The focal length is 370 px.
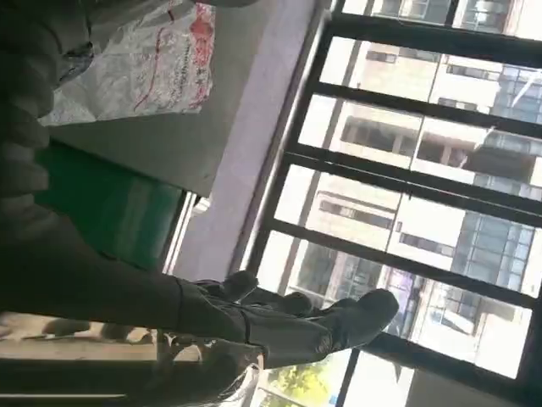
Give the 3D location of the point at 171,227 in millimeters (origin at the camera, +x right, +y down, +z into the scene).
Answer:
(-178, 44, 679)

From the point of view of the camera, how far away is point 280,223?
7.901ft

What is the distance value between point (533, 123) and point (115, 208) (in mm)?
2362

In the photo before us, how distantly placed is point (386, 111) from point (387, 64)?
322mm

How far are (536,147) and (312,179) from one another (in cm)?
133.9

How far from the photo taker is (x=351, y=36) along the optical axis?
2.454 m

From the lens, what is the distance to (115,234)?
565mm

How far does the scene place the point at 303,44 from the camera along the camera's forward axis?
235.3cm

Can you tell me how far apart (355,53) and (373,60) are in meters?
0.137

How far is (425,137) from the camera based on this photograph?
2223 millimetres

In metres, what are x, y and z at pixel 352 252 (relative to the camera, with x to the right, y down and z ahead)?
(0.508, 0.302, 2.236)

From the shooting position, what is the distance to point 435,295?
2053 millimetres

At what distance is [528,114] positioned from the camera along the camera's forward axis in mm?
2053

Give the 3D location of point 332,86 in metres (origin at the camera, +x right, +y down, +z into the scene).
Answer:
(0.416, -0.789, 2.444)

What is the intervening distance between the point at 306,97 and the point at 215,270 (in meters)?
1.297

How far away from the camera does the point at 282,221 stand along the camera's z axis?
240.6 cm

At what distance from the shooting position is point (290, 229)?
93.75 inches

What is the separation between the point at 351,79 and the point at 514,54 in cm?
98.5
